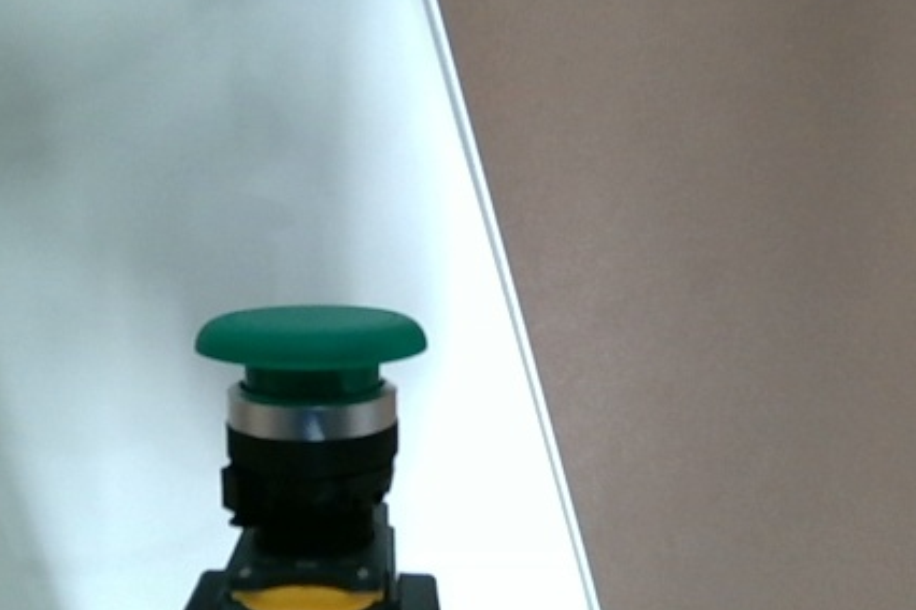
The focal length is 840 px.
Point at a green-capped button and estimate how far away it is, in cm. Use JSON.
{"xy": [308, 353], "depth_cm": 13.4}
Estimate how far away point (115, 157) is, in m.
0.233
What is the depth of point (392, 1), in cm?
22.5
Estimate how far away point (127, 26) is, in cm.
22.7
